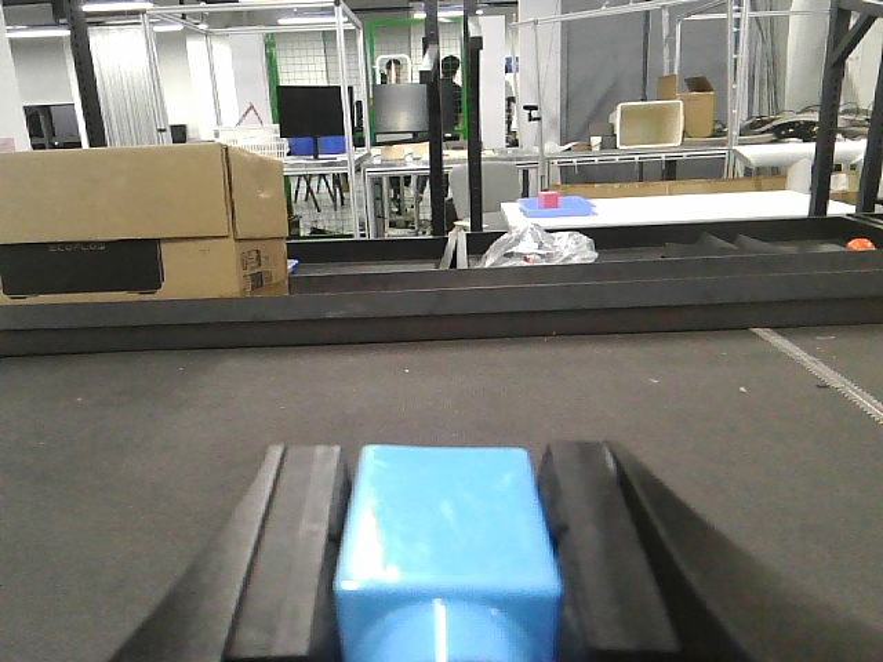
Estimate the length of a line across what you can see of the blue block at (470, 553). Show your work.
Physical size ≈ 2.6 cm
Opposite edges: (340, 553), (553, 553)
Size in the image = 553 - 340 = 213 px
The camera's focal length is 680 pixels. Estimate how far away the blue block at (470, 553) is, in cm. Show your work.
Depth = focal length × physical size / size in the image = 680 × 2.6 / 213 = 8.3 cm
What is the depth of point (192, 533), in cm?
57.3
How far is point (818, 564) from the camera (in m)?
0.493
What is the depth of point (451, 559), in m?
0.084
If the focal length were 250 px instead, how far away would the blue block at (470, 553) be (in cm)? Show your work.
Depth = focal length × physical size / size in the image = 250 × 2.6 / 213 = 3.1 cm
